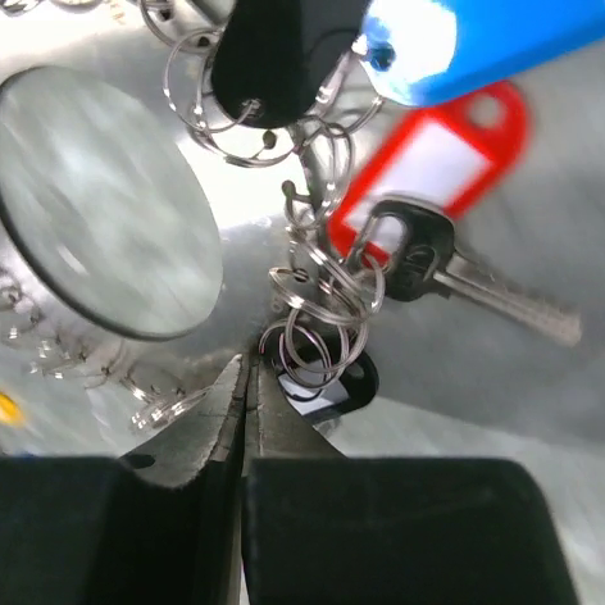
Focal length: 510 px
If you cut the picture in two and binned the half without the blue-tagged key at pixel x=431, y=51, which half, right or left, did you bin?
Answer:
left
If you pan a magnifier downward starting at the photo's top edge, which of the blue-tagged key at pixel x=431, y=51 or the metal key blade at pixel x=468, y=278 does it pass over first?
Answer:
the blue-tagged key
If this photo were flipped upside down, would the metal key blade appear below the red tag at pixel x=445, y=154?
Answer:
no
